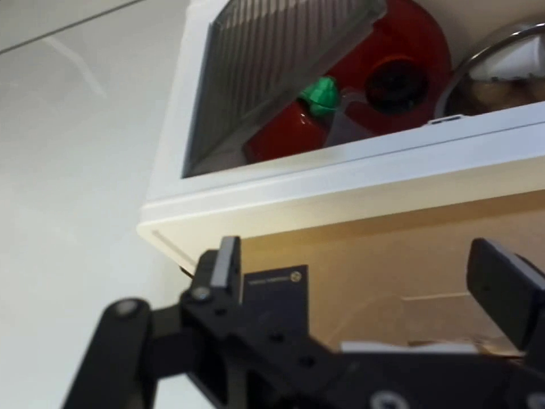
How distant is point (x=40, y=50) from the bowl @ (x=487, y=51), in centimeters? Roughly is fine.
127 cm

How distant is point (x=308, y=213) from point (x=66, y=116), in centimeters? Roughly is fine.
90 cm

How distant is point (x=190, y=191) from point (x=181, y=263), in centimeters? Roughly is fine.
8 cm

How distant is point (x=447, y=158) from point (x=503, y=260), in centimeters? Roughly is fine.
11 cm

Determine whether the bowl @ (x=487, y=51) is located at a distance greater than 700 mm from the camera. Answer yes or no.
No

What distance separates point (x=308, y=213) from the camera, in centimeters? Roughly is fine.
29 cm

